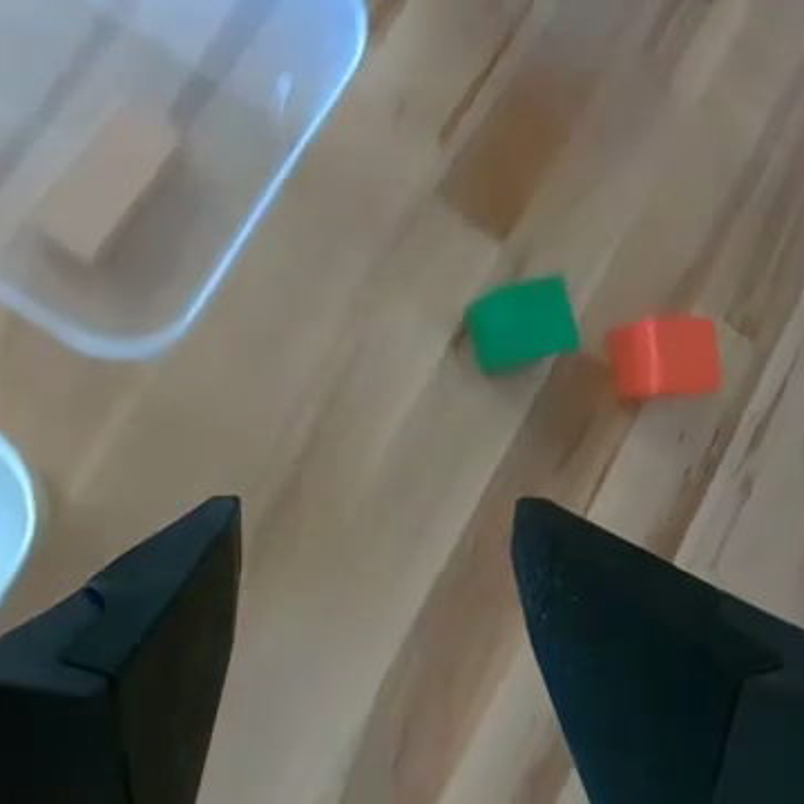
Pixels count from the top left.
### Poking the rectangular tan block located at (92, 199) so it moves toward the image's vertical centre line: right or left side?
Left

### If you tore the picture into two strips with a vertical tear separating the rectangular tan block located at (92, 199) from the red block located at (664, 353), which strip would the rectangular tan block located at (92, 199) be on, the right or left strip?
Left

